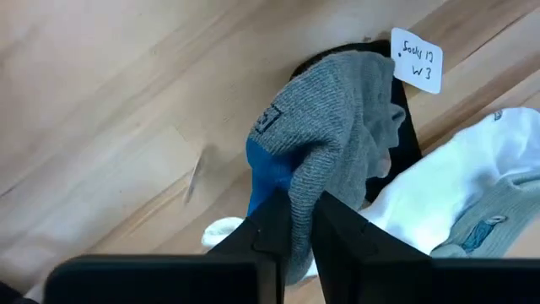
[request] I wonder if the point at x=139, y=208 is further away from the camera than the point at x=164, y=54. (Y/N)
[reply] Y.
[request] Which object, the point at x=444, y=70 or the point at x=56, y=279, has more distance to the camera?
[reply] The point at x=444, y=70.
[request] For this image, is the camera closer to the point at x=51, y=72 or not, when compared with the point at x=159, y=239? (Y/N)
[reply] Y.
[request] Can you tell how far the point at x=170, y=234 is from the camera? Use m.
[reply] 0.210 metres.
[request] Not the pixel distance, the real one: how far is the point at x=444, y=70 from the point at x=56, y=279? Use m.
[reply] 0.241 metres.
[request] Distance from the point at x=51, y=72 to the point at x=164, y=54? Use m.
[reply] 0.069 metres.
